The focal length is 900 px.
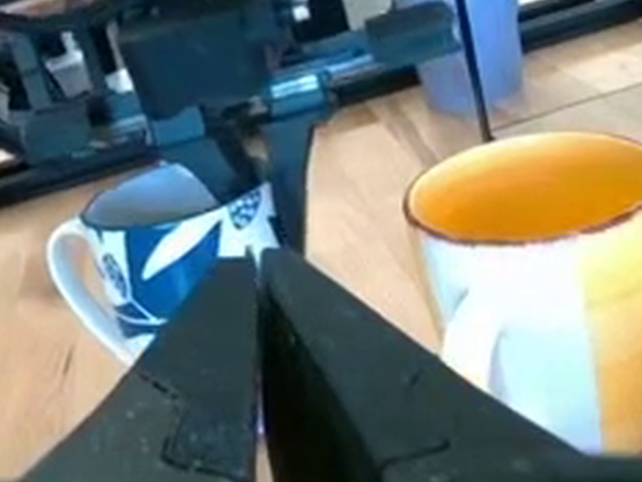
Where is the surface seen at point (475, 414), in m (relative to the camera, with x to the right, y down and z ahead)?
(0.011, 0.013, 0.073)

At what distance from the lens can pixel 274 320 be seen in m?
0.092

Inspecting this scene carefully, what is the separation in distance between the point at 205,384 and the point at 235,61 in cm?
24.9

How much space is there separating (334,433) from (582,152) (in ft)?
0.972

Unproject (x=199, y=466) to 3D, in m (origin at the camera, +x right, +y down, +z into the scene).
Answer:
(-0.008, 0.015, 0.061)

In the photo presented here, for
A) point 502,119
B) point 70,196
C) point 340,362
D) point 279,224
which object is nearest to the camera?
point 340,362

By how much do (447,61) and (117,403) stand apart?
0.634m

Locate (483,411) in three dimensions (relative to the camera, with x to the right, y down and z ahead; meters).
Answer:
(0.012, 0.013, 0.073)

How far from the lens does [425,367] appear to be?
80mm

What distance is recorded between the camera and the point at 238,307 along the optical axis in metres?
0.092

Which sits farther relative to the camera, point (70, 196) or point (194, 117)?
point (70, 196)

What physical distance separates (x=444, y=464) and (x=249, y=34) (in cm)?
25.3

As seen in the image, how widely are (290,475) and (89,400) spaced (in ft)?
1.274

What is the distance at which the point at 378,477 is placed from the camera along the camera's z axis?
0.215 feet

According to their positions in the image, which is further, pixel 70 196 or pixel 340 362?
pixel 70 196

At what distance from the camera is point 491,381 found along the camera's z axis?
30.7cm

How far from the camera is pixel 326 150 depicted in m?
0.698

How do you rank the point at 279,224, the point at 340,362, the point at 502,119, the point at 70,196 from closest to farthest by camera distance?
1. the point at 340,362
2. the point at 279,224
3. the point at 502,119
4. the point at 70,196

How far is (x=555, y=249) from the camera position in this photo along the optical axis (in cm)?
29.4

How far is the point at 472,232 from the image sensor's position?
34.8cm

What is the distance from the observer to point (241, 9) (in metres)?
0.294

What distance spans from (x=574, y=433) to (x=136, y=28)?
202 millimetres

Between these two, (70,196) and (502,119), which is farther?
(70,196)
